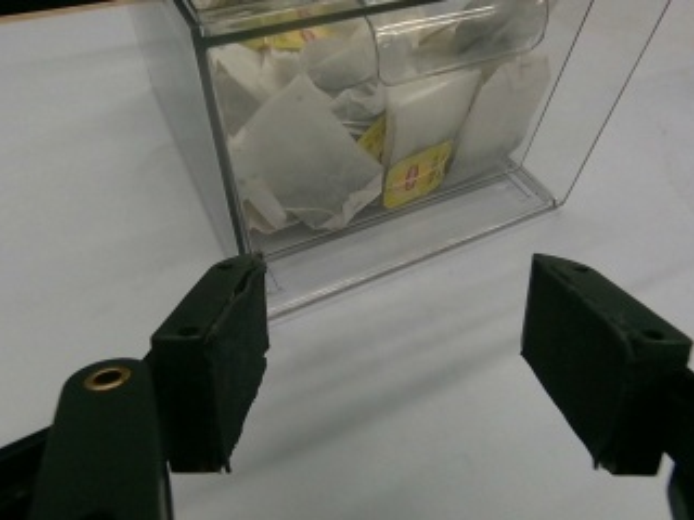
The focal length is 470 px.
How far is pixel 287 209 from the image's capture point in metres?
0.184

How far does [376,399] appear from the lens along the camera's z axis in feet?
0.542

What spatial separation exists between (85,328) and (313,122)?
0.116m

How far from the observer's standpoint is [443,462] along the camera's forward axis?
15.2 cm

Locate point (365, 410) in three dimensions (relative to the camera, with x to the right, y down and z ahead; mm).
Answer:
(6, 52, 162)

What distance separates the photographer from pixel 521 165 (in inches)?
9.33

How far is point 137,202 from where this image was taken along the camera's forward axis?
222 millimetres

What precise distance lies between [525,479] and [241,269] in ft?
0.388

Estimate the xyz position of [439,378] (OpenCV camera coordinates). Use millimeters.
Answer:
(34, 43, 171)

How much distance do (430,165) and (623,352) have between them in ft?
0.472

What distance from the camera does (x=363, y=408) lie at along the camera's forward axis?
0.163 m

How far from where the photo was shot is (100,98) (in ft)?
0.901

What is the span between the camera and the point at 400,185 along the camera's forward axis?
0.202 meters

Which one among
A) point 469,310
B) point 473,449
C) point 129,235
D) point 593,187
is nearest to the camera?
point 473,449

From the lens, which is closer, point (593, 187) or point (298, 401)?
point (298, 401)

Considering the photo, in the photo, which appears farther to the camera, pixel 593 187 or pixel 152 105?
pixel 152 105

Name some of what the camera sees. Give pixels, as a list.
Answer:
- clear box (564, 120)

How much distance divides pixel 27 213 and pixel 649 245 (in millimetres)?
286
